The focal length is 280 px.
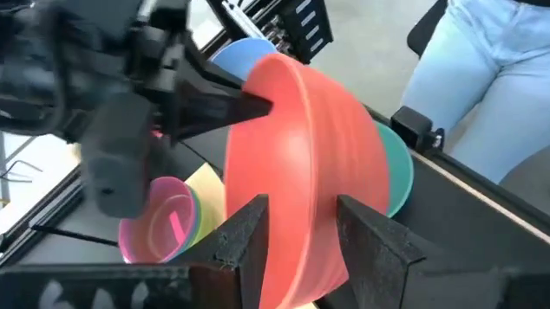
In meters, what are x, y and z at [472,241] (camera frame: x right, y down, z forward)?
(0.235, 0.103, 0.328)

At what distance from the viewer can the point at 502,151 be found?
623 mm

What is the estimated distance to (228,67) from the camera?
563 millimetres

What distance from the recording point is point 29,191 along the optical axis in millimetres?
676

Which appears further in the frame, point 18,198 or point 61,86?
point 18,198

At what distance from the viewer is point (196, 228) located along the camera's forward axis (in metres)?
0.359

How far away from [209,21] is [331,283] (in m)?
0.729

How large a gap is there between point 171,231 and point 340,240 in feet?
1.185

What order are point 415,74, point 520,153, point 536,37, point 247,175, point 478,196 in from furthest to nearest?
point 415,74 → point 520,153 → point 536,37 → point 478,196 → point 247,175

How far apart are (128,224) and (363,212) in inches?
15.43

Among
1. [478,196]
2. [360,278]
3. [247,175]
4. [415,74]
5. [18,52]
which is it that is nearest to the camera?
[360,278]

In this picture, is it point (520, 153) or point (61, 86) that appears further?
point (520, 153)

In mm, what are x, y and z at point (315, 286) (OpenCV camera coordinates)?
(18, 58, 123)

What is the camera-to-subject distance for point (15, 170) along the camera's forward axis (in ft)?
6.722

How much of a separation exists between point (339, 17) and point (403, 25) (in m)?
0.406

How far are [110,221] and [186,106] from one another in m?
0.468

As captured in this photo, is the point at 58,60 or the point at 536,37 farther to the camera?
the point at 536,37

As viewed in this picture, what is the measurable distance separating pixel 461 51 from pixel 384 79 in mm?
824

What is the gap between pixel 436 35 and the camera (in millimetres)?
700

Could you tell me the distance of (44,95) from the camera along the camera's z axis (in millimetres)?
168

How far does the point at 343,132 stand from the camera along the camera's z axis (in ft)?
0.415

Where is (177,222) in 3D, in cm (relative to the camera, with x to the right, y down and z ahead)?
(-14.2, 9.9, 40.8)

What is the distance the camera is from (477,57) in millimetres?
624
